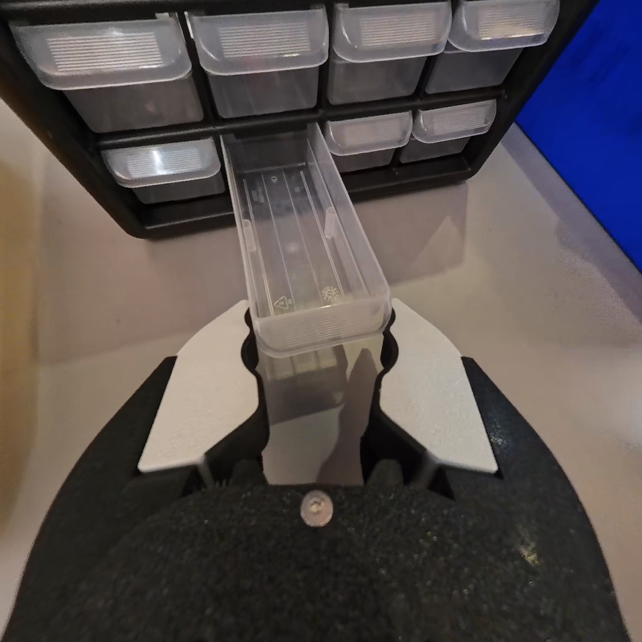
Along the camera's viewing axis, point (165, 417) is 70 mm out.
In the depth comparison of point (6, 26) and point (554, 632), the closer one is point (554, 632).
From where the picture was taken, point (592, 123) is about 206 mm away.
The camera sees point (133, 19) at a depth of 100 mm.
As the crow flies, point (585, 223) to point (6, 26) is 352 mm.
